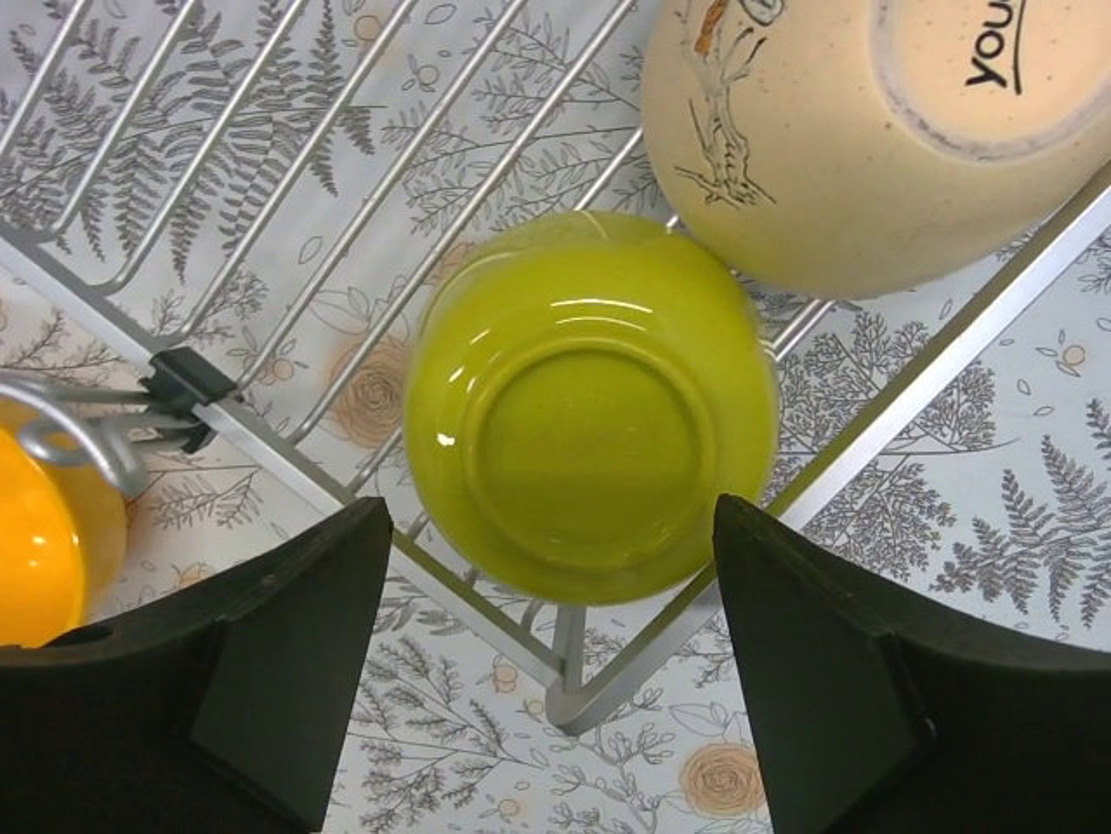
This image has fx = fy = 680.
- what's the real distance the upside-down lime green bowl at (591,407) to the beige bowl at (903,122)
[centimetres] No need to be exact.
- ~8 cm
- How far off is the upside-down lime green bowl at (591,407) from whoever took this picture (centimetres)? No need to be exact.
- ~15 cm
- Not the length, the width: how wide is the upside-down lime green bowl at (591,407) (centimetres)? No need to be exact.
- ~9 cm
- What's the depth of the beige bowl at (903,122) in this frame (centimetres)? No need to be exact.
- ~13 cm
